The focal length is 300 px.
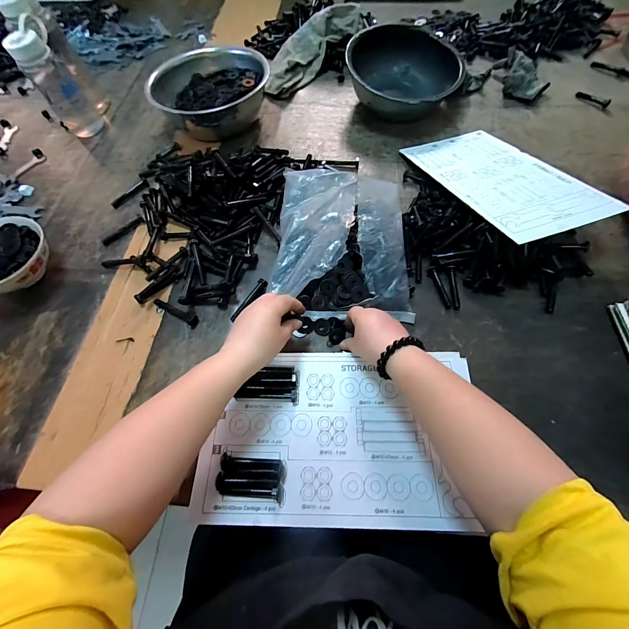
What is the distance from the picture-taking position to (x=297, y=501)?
0.34m

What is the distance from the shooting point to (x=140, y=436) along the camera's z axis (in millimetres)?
246

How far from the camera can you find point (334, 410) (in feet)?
1.25

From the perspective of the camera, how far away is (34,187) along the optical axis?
0.61 m

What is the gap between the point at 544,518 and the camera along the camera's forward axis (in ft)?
0.68

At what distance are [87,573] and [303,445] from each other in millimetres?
216

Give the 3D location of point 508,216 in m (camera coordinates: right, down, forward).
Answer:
(0.290, -0.147, 0.453)

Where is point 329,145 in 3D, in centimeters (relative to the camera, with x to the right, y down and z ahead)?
(3.2, -35.8, 64.1)

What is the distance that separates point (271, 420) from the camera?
0.38 metres

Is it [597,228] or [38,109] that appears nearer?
[597,228]

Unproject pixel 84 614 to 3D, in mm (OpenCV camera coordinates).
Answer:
(-132, 171, 173)

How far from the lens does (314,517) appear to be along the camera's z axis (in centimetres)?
32.9

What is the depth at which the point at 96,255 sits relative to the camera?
0.53 m

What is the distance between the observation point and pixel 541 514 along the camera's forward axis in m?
0.21

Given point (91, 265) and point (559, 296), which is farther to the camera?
point (91, 265)

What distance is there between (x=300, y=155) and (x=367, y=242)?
1.009ft

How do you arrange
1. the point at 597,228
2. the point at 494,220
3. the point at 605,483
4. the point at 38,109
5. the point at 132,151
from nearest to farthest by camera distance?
the point at 605,483
the point at 494,220
the point at 597,228
the point at 132,151
the point at 38,109

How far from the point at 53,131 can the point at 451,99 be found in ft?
3.04

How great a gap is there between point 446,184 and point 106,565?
2.046 ft

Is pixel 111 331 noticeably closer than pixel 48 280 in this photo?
Yes

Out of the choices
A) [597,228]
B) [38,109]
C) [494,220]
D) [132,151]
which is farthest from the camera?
[38,109]

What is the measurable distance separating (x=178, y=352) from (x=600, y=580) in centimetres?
45.7

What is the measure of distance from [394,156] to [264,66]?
12.92 inches
